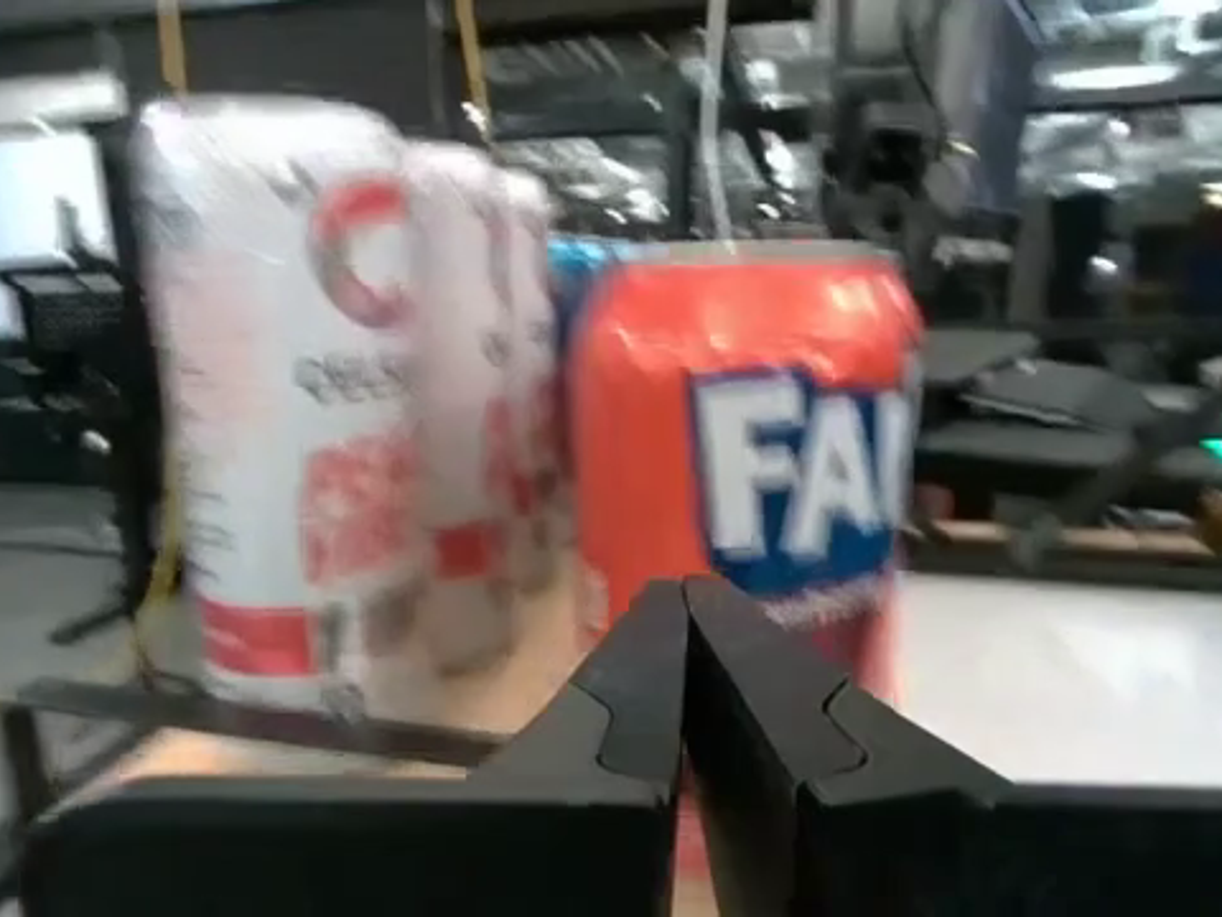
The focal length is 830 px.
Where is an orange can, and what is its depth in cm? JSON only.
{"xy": [744, 360], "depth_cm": 13.8}
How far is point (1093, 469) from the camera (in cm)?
90.9
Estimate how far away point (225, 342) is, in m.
0.170
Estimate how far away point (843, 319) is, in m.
0.140
